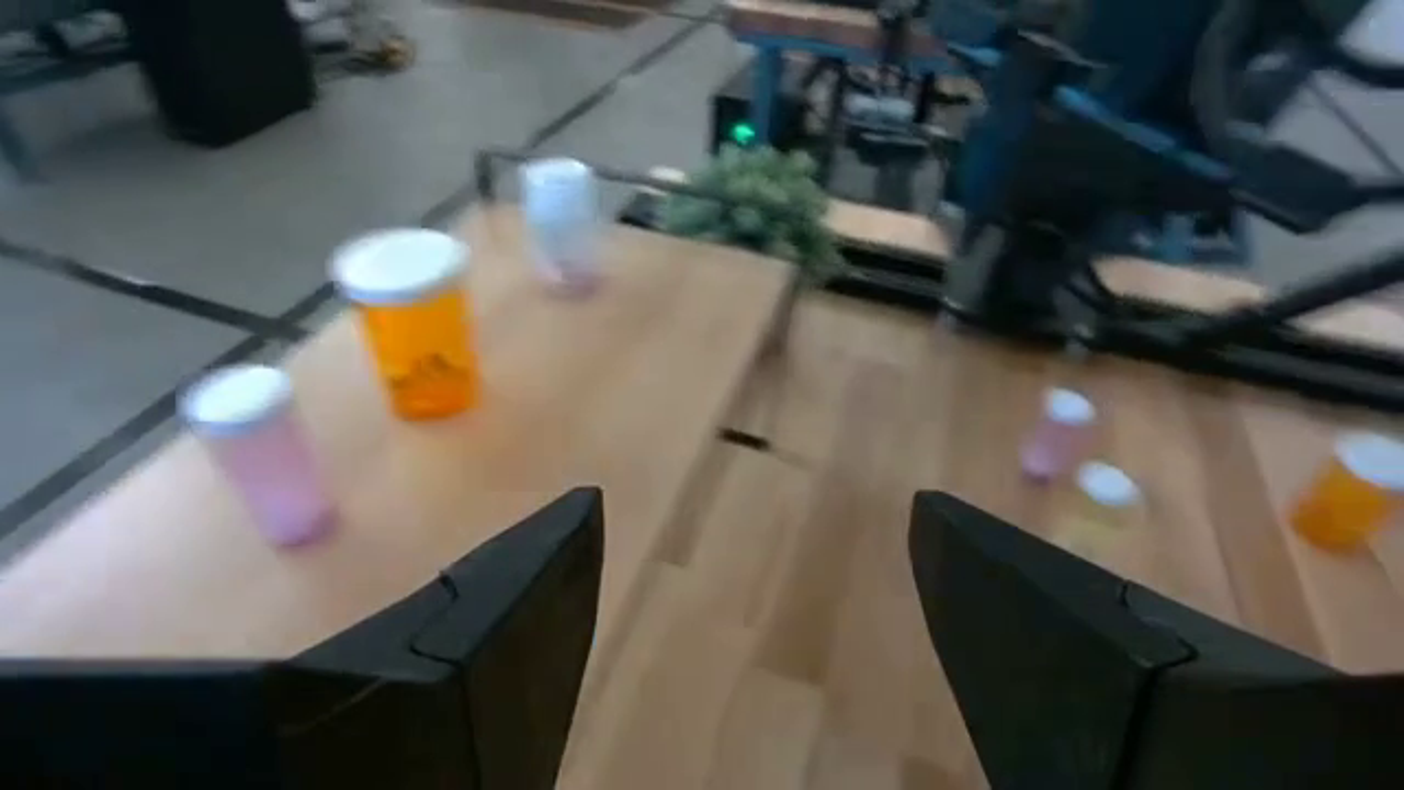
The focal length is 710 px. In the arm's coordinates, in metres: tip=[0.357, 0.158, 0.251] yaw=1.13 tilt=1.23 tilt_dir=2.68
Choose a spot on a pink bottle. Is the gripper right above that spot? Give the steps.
Pink bottle: at (235, 404)
Going straight down, the gripper lands: below the image
Offset right in the image ≈ -0.149 m
Offset up in the image ≈ 0.090 m
Image right, in the arm's axes = (cos(yaw), sin(yaw)) = (cos(1.13), sin(1.13)) = (0.427, 0.904)
Image up, in the arm's axes = (-sin(yaw), cos(yaw)) = (-0.904, 0.427)
Move = offset right · image right + offset up · image up = -0.149 · (0.427, 0.904) + 0.090 · (-0.904, 0.427) = (-0.145, -0.096) m
Target = tip + move = (0.357, 0.158) + (-0.145, -0.096) = (0.212, 0.062) m
Distance to move = √((-0.145)² + (-0.096)²) = 0.174 m
Lined up (within 0.02 m)? 0.174 ≥ 0.02, so no
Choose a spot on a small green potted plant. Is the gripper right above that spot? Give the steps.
Small green potted plant: at (762, 216)
Going straight down, the gripper lands: below the image
Offset right in the image ≈ 0.035 m
Offset up in the image ≈ 0.400 m
Image right, in the arm's axes = (cos(yaw), sin(yaw)) = (cos(1.13), sin(1.13)) = (0.427, 0.904)
Image up, in the arm's axes = (-sin(yaw), cos(yaw)) = (-0.904, 0.427)
Move = offset right · image right + offset up · image up = 0.035 · (0.427, 0.904) + 0.400 · (-0.904, 0.427) = (-0.347, 0.202) m
Target = tip + move = (0.357, 0.158) + (-0.347, 0.202) = (0.010, 0.360) m
Distance to move = √((-0.347)² + 0.202²) = 0.402 m
Lined up (within 0.02 m)? 0.402 ≥ 0.02, so no
